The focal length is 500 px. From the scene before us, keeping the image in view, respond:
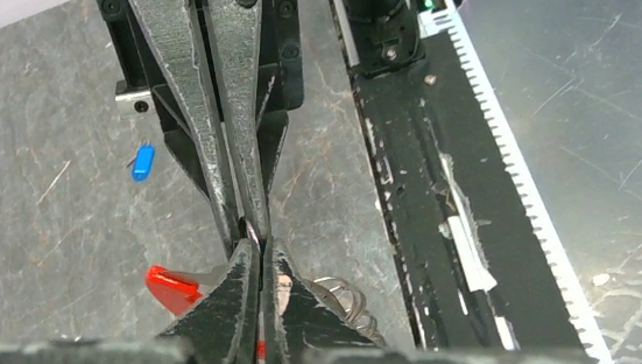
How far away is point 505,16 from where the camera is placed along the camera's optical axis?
56.1 cm

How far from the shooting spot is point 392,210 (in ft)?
1.580

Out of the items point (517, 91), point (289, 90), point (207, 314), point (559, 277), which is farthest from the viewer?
point (517, 91)

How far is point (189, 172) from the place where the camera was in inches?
7.21

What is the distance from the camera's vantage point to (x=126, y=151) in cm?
60.1

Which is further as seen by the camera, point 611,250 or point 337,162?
point 337,162

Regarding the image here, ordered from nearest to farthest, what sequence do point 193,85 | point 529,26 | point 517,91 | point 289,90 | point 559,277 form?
point 193,85
point 289,90
point 559,277
point 517,91
point 529,26

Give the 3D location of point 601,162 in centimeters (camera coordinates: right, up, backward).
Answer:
(23.9, 1.6, -45.7)

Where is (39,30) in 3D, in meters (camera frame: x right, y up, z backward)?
(-0.465, 0.249, -0.784)

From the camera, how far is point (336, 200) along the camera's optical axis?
0.501m

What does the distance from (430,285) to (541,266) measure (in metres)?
0.088

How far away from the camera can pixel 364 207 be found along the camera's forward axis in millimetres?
491

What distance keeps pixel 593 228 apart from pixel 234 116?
14.88 inches

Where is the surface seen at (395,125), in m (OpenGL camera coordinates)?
(0.075, 0.058, -0.528)

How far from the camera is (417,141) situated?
1.681ft

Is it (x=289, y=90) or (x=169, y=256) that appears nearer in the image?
(x=289, y=90)

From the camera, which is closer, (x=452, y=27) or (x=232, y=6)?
(x=232, y=6)

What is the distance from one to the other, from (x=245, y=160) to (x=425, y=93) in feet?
1.362

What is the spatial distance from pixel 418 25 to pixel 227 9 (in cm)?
46.7

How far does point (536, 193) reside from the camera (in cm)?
45.8

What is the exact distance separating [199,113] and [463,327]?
33.7cm

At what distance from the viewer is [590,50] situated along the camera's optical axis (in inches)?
20.30

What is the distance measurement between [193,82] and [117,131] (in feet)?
1.721
